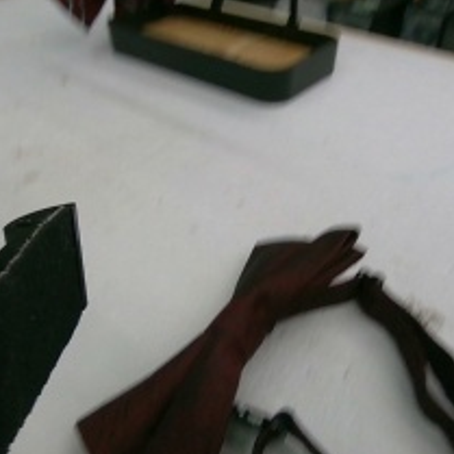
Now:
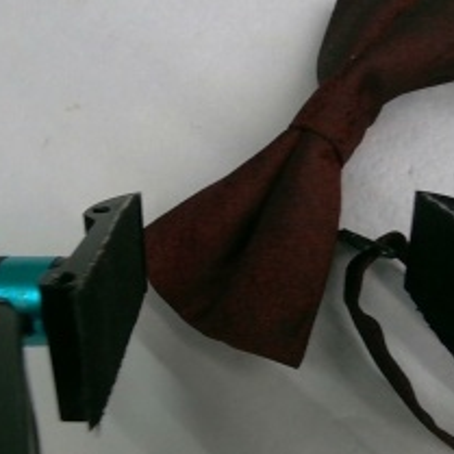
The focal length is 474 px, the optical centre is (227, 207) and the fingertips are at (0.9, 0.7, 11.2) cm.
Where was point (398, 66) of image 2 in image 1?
[280, 290]
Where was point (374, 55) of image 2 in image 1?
[264, 283]
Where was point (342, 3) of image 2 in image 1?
[252, 256]
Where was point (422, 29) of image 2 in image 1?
[294, 267]
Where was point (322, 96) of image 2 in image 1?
[230, 308]
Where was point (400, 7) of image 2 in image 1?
[285, 256]
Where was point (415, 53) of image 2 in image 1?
[291, 281]
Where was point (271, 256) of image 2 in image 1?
[182, 419]
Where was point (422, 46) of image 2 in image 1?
[295, 277]
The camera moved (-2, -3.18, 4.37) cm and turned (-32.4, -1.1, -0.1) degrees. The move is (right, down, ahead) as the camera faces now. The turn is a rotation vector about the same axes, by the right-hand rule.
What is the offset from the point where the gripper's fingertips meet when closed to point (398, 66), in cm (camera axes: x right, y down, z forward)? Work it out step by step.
Match in image 1: (280, 290)
Lens distortion: small
Without the rotation = (280, 290) rotated by (32.4, 1.1, 0.1) degrees = (293, 11)
Parallax in x = 293 - 398 = -105 px
Pixels from centre = 293 - 227 = 66 px
Depth = (focal length * move right - pixels from centre * move ahead) / parallax = (474 * (-2) - 66 * 4.37) / (-105) = (-948 - 288.42) / (-105) = -1236.42 / (-105) = 11.8 cm
Right of the camera = (x - centre x) * depth / focal length = (398 - 227) * 11.8 / 474 = 4.3 cm
Down from the camera = (y - centre y) * depth / focal length = (66 - 207) * 11.8 / 474 = -3.5 cm
Offset = (right, down, depth) - fingertips = (4.3, -3.5, 11.8) - (0.9, 0.7, 11.2) = (3.4, -4.2, 0.6) cm
Would closing now pinch that exact spot? no
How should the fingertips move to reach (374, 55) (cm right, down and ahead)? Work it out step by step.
Match in image 1: (264, 283)
Lens distortion: small
Without the rotation = (264, 283) rotated by (32.4, 1.1, 0.1) degrees = (277, 3)
Parallax in x = 277 - 374 = -97 px
Pixels from centre = 277 - 227 = 50 px
Depth = (focal length * move right - pixels from centre * move ahead) / parallax = (474 * (-2) - 50 * 4.37) / (-97) = (-948 - 218.5) / (-97) = -1166.5 / (-97) = 12.0 cm
Right of the camera = (x - centre x) * depth / focal length = (374 - 227) * 12.0 / 474 = 3.7 cm
Down from the camera = (y - centre y) * depth / focal length = (55 - 207) * 12.0 / 474 = -3.8 cm
Offset = (right, down, depth) - fingertips = (3.7, -3.8, 12.0) - (0.9, 0.7, 11.2) = (2.8, -4.5, 0.8) cm
Would closing now pinch that exact spot? no
